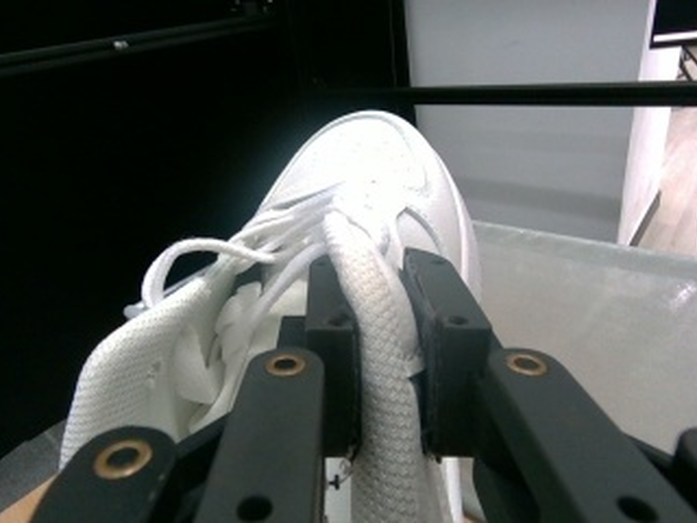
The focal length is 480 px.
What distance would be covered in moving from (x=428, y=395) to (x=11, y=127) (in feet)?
3.951

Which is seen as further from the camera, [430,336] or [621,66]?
[621,66]

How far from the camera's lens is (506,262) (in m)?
0.384

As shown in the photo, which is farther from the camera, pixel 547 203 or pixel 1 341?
pixel 547 203

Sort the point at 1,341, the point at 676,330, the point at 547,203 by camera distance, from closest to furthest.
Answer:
1. the point at 676,330
2. the point at 1,341
3. the point at 547,203

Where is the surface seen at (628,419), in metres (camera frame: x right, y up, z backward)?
(0.147, -0.083, -0.251)

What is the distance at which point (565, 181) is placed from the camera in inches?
63.40

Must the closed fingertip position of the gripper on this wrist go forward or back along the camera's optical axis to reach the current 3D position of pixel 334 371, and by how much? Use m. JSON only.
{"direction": "back", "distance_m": 0.034}

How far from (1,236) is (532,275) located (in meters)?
1.132

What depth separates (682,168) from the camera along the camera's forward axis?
7.958 ft

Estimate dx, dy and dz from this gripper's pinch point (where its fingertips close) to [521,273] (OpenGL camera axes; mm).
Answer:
(128, -3, -258)

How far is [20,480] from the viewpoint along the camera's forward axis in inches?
45.44

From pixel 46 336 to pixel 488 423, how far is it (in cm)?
135.4

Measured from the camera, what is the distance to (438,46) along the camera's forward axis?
5.354 ft

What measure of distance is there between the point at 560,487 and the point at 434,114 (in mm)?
1857

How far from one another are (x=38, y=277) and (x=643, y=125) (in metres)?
1.812

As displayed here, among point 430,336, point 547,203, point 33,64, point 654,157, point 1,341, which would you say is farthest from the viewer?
point 654,157

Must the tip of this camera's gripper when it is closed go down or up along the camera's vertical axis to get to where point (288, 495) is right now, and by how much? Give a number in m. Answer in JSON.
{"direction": "down", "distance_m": 0.018}

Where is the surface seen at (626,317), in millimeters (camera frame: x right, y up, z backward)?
(181, -36, -311)

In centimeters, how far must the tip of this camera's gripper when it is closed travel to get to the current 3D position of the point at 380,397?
3.6

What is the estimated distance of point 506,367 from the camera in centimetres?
7.1

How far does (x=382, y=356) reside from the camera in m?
0.083

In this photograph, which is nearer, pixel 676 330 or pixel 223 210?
pixel 676 330

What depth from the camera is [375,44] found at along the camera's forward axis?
1.411 metres

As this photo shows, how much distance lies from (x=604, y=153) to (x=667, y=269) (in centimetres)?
133.6

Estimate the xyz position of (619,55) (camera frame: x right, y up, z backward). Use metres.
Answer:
(0.751, 0.571, -1.321)

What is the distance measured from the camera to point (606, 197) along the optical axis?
5.101 ft
